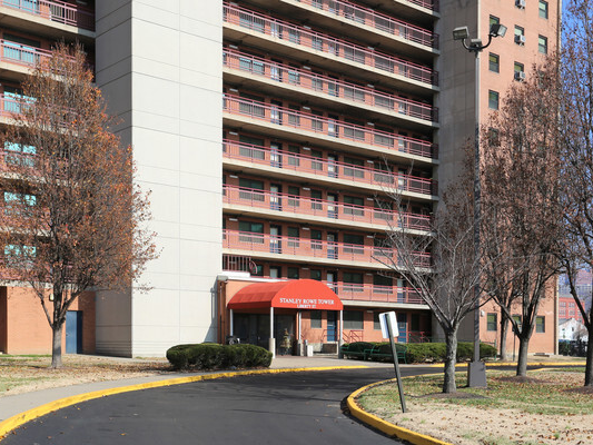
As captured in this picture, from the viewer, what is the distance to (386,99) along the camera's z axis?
56.3m

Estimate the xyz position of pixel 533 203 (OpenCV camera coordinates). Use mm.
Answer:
(7649, -629, 23253)

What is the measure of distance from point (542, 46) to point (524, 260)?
141 feet

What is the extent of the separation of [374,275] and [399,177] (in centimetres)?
785

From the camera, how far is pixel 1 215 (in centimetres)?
2847

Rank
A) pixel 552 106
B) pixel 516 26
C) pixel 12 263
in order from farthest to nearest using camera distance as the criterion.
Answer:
pixel 516 26
pixel 12 263
pixel 552 106

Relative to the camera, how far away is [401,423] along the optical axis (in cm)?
1394

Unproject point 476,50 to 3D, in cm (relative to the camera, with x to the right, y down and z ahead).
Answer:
(625, -596, 2503)

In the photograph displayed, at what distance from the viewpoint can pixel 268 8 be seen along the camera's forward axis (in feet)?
168

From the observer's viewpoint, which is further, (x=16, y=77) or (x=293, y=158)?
(x=293, y=158)

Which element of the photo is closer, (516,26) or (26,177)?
(26,177)

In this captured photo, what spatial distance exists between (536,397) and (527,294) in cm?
840

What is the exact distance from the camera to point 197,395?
20.0 metres

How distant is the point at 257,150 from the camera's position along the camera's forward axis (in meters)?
49.0

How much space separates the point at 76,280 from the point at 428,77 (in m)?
38.6

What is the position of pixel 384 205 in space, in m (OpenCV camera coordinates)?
(6.76, -1.33, 55.57)

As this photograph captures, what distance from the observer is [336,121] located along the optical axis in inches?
2098

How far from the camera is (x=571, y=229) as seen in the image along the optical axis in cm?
2199

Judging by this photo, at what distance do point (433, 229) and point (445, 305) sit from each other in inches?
282

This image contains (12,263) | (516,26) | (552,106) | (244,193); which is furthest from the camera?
(516,26)

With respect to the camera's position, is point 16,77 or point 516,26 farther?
point 516,26

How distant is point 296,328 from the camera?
45.8 m

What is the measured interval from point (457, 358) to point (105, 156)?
892 inches
